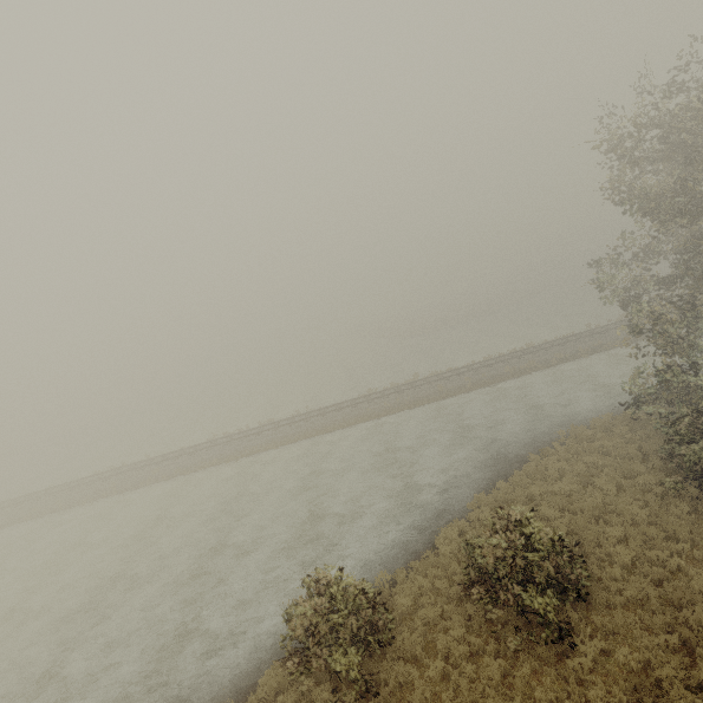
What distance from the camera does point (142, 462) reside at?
33.3 m

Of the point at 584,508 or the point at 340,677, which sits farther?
the point at 584,508

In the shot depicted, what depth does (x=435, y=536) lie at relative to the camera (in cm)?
1477

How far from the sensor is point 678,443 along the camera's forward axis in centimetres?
1375

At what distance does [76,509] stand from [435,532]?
2860cm

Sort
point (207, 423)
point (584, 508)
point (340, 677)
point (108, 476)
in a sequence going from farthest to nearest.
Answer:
point (207, 423) → point (108, 476) → point (584, 508) → point (340, 677)

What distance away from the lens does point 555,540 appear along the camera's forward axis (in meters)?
10.2

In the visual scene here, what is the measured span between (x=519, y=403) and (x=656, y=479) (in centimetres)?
1185

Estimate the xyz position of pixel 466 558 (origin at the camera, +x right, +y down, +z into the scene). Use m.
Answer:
(4.13, 7.46, 13.40)

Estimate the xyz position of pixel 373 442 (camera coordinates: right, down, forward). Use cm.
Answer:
(162, 653, 2667)

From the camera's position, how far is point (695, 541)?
38.2 feet

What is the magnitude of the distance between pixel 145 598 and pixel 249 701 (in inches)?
353

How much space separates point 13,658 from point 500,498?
21136mm

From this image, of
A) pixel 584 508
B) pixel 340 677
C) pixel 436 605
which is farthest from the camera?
pixel 584 508

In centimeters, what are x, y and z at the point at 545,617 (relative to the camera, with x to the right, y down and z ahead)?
(552, 759, 1054)

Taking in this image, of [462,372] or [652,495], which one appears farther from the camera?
[462,372]

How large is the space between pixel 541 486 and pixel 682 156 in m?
14.1

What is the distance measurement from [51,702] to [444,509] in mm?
15690

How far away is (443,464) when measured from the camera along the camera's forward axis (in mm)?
20903

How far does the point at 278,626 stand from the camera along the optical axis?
13226 millimetres

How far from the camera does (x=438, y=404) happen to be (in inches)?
1196

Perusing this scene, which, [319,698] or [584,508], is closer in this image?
[319,698]
